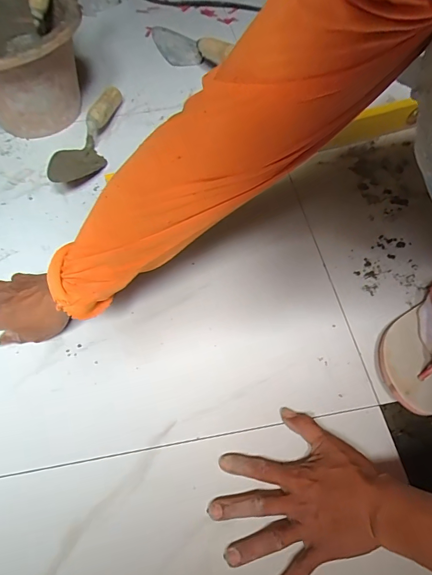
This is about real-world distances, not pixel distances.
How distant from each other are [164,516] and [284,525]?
4.65 inches

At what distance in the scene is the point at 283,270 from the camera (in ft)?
1.644

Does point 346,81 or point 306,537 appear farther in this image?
point 306,537

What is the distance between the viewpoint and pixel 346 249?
50.8 centimetres

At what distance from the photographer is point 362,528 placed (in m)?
0.314

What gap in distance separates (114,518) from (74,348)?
19.6 cm

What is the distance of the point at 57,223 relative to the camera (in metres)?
0.567

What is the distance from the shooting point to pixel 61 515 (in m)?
0.361

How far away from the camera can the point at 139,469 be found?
379mm

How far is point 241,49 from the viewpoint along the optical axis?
22.3 centimetres

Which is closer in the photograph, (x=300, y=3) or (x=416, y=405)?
(x=300, y=3)

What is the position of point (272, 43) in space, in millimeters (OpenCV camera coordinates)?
(31, -133, 195)

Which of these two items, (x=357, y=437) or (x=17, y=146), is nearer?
(x=357, y=437)

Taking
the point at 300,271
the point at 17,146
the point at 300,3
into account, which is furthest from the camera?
the point at 17,146

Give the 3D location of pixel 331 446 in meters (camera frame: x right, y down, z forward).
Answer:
(0.114, 0.158, 0.355)

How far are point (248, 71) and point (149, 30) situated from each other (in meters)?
0.863

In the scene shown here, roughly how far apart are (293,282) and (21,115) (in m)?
0.555

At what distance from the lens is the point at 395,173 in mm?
579

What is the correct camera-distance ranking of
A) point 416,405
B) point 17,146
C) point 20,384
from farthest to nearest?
1. point 17,146
2. point 20,384
3. point 416,405

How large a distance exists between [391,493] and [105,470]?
0.277 m

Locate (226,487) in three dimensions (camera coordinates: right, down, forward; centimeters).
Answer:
(1.1, 20.5, 36.7)

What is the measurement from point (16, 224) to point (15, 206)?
0.043 metres

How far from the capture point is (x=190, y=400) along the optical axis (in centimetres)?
41.3
